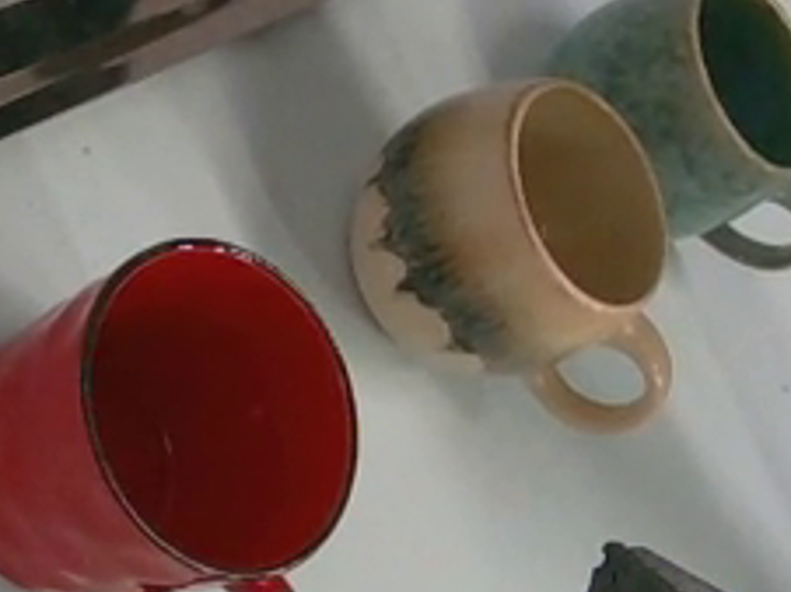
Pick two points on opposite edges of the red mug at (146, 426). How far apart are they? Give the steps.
Actual span ≈ 9.9 cm
Endpoints: (6, 344), (326, 531)
Apparent span = √((326 − 6)² + (531 − 344)²) = 371 px
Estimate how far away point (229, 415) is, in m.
0.405
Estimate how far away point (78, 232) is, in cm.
44.1
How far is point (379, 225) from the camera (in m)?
0.473
